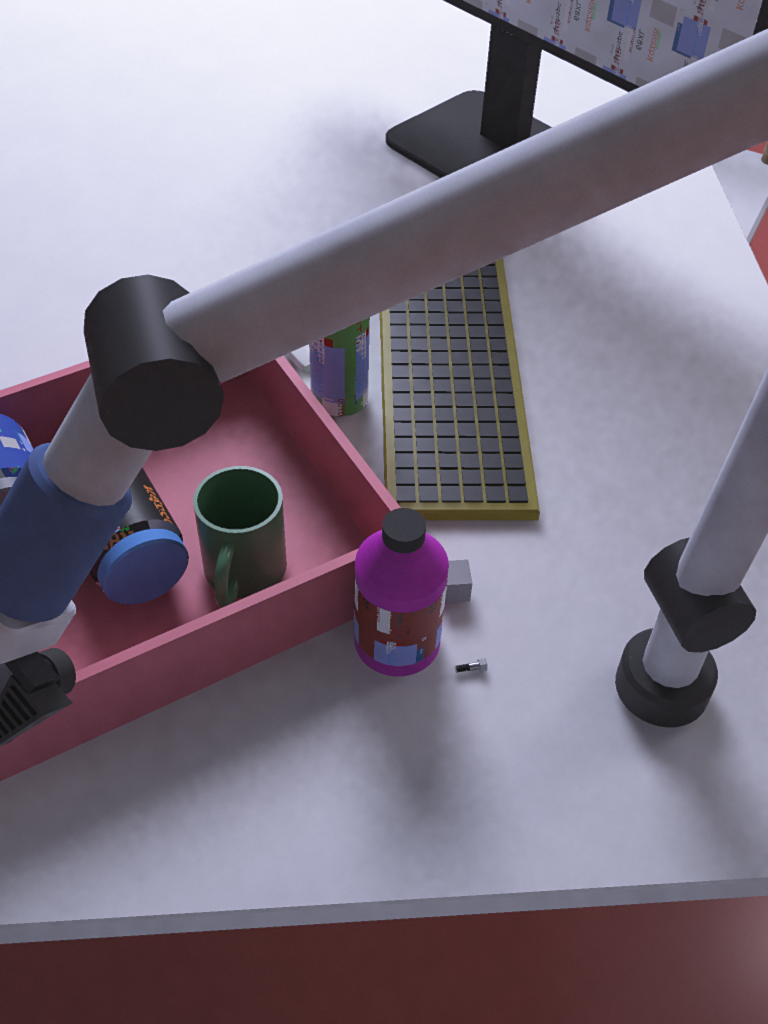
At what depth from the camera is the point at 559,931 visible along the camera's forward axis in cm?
150.3

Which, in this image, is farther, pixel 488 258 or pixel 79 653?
pixel 79 653

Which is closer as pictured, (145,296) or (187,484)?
(145,296)

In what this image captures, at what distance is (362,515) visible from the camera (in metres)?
0.923

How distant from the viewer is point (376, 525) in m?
0.902

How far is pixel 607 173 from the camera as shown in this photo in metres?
0.460

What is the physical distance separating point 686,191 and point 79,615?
838 mm

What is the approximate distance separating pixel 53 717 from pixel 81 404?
33.8 cm

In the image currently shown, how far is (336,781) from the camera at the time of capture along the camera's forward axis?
31.32 inches

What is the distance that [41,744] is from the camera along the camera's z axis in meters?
0.784

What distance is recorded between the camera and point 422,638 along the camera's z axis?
82.2cm

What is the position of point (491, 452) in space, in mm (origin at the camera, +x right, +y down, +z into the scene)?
(94, -52, 987)

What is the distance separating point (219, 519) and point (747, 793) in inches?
17.68

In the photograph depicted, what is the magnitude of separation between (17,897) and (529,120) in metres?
0.981

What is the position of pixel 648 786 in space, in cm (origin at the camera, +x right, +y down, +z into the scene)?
(18.8, 19.5, 79.9)

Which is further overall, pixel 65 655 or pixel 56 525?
pixel 65 655

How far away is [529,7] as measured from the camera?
1.167 m
